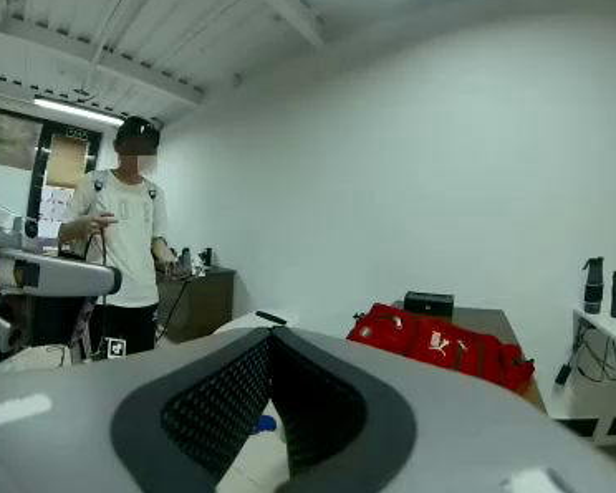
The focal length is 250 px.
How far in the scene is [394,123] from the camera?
4.697 ft

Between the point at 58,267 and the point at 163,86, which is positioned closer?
the point at 58,267

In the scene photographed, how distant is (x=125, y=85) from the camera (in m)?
2.221

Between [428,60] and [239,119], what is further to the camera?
[239,119]

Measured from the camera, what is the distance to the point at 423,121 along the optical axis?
1341mm

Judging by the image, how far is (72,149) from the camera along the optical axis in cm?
263.2

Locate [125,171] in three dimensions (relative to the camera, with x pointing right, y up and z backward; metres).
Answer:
(-0.691, 0.272, -0.766)

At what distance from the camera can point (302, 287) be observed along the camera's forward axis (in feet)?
6.044

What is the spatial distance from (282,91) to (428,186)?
4.783ft

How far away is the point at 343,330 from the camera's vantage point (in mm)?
1663

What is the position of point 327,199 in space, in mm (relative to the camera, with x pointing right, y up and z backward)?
(136, 325, -1718)

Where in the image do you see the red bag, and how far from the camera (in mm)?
[447,349], 603 mm

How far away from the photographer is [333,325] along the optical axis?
67.14 inches

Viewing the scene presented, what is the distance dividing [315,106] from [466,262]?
147.7cm

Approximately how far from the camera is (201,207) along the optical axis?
2556mm

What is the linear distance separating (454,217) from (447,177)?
0.223 m

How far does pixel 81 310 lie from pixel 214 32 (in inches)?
98.24
